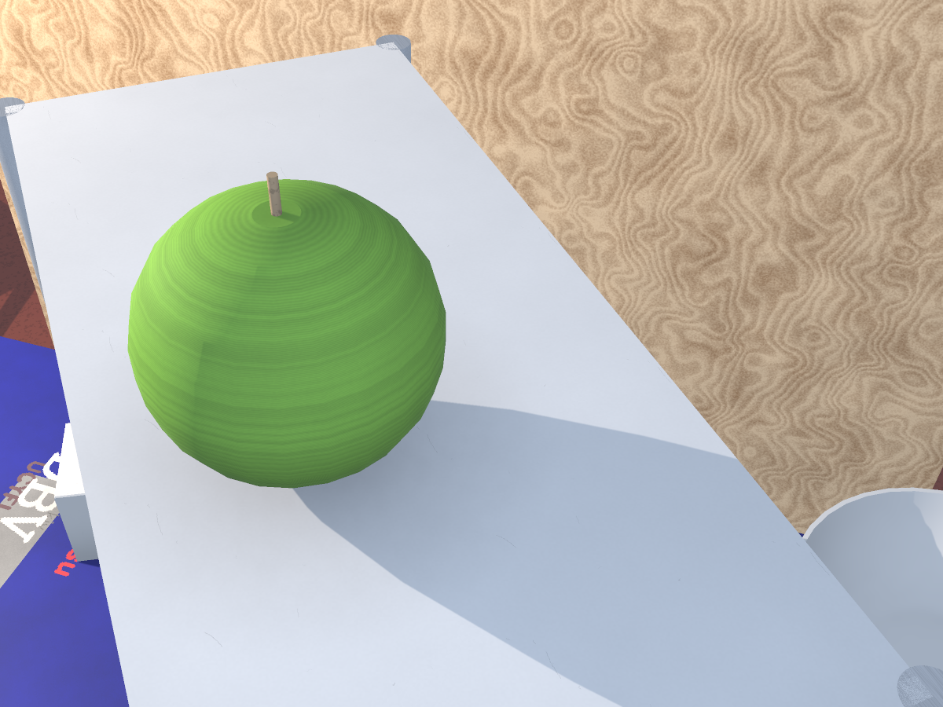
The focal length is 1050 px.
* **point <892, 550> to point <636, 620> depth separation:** 43.9 cm
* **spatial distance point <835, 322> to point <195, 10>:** 66.9 cm
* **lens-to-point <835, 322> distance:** 99.4 cm
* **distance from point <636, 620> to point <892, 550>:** 50.2 cm
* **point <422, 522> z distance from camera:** 26.4 cm
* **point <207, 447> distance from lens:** 23.8 cm
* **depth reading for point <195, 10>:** 98.7 cm
